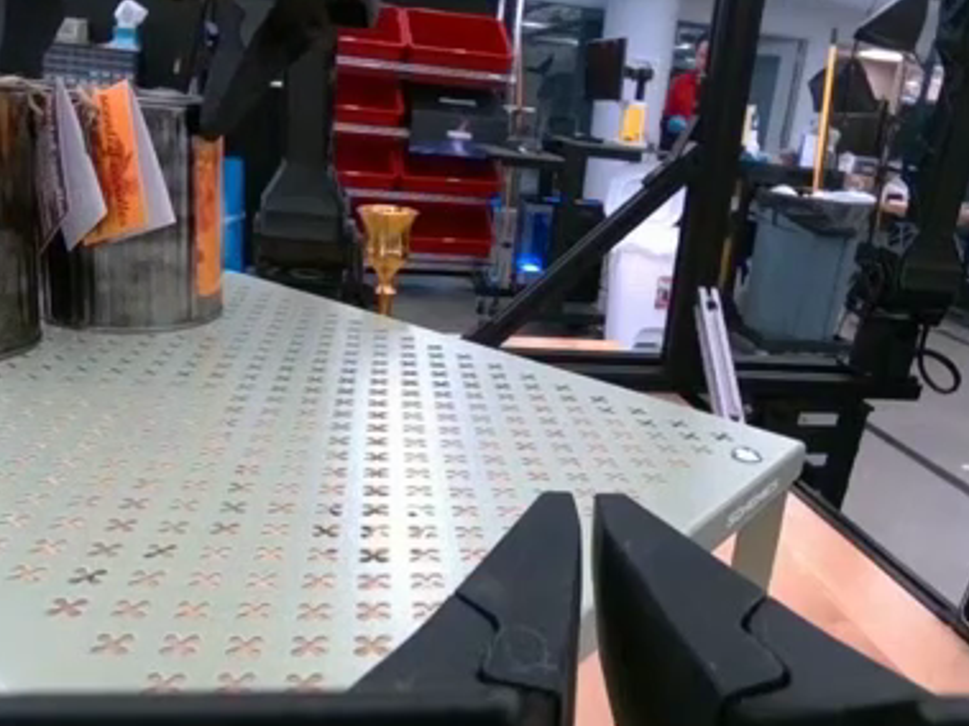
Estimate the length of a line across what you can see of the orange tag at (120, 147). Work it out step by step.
True span ~ 5.5 cm
Edge pixels: (114, 238), (125, 83)
Span in pixels = sqrt((125 - 114)**2 + (238 - 83)**2) = 155 px
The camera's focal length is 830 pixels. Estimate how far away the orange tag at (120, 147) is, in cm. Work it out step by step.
Distance from the camera = focal length * true span / span in pixels = 830 * 5.5 / 155 = 29.5 cm
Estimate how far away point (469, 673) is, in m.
0.06
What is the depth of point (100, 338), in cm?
31.0
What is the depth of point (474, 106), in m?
4.51
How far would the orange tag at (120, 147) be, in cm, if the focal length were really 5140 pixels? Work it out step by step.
Distance from the camera = focal length * true span / span in pixels = 5140 * 5.5 / 155 = 182.4 cm
